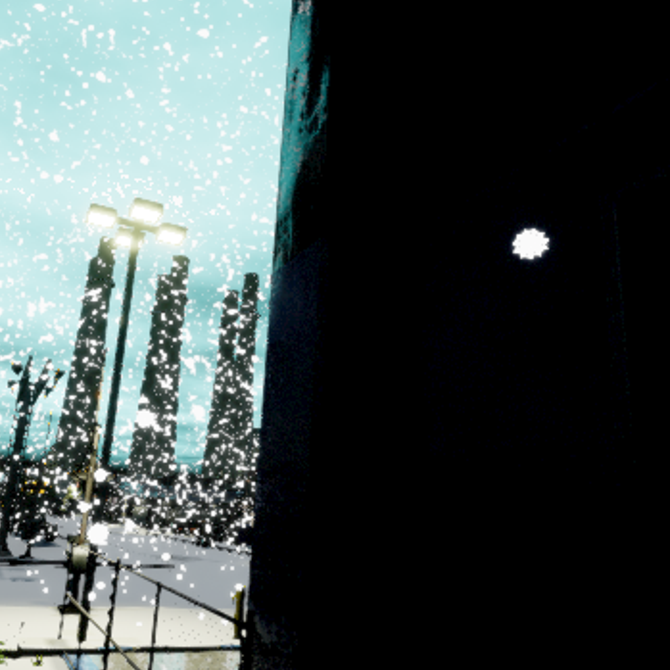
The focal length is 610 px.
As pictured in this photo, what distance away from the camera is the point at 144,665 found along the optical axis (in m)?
11.3

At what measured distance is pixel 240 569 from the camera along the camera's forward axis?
1459 inches

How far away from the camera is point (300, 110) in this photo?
5.68 meters

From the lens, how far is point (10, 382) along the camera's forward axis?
28.1m

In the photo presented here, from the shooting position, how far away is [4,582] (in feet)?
72.3

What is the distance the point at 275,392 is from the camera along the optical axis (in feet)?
16.4

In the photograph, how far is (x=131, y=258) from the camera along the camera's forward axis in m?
14.9
